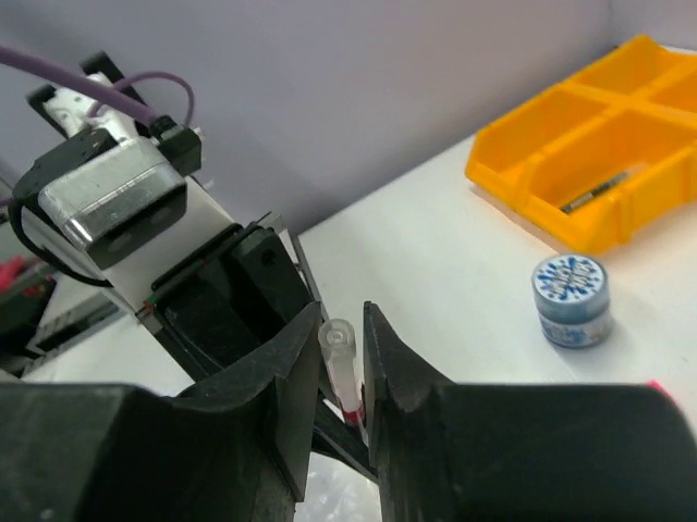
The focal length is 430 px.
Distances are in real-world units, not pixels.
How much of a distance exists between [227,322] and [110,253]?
0.173 feet

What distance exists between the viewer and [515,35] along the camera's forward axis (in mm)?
739

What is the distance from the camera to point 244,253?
7.27 inches

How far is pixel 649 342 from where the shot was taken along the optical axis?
387 millimetres

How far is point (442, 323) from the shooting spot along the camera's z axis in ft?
1.64

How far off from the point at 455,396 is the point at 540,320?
430mm

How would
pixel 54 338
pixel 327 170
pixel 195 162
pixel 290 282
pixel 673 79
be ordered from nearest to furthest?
1. pixel 195 162
2. pixel 290 282
3. pixel 673 79
4. pixel 327 170
5. pixel 54 338

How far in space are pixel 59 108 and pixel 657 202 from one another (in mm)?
616

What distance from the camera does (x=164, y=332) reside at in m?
0.19

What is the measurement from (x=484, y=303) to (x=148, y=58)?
0.55 meters

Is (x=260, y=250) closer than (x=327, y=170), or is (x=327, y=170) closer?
(x=260, y=250)

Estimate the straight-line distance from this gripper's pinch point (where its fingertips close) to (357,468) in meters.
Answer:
0.09

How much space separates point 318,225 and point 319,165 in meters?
0.10

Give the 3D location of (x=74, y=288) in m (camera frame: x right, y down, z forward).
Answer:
(-0.680, 0.074, 1.015)

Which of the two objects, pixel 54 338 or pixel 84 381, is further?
pixel 54 338

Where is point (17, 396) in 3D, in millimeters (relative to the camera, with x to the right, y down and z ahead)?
(-27, 11, 34)

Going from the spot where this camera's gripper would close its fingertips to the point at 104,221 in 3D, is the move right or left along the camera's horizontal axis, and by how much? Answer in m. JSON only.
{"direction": "left", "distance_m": 0.076}

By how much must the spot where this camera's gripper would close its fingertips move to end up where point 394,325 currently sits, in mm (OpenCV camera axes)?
(51, 65, 379)

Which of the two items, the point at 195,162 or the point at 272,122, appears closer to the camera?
the point at 195,162

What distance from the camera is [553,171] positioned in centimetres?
52.3

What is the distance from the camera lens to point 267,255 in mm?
192

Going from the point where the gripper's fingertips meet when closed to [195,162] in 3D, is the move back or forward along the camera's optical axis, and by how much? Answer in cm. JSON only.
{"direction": "forward", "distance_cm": 2.2}

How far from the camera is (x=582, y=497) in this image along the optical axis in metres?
0.03

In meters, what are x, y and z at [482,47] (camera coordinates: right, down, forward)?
(0.216, -0.364, 0.731)

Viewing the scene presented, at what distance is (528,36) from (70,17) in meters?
0.70

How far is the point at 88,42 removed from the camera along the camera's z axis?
0.55 m

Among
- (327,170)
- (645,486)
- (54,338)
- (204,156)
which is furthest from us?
(54,338)
